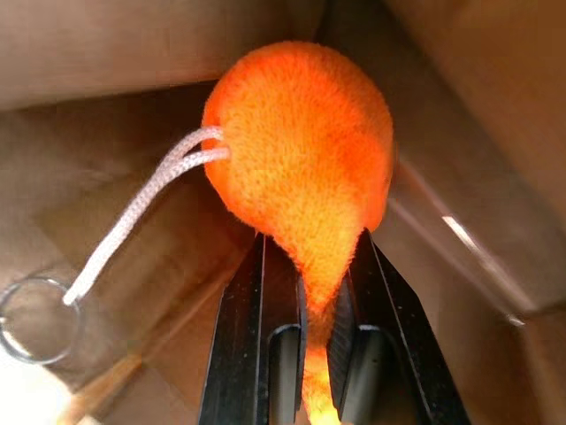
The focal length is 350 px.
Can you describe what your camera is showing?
A black two-jawed gripper is at a fuzzy orange plush item with a pale cord loop and a metal ring attached, against brown surfaces.
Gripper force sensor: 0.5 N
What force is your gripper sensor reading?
0.5 N
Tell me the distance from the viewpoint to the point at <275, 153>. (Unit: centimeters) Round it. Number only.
7
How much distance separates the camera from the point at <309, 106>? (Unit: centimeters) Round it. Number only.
7
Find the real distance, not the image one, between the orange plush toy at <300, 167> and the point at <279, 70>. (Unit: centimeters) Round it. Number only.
2
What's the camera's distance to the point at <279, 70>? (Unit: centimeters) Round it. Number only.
7
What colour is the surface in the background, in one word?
Brown
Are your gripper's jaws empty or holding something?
Holding something
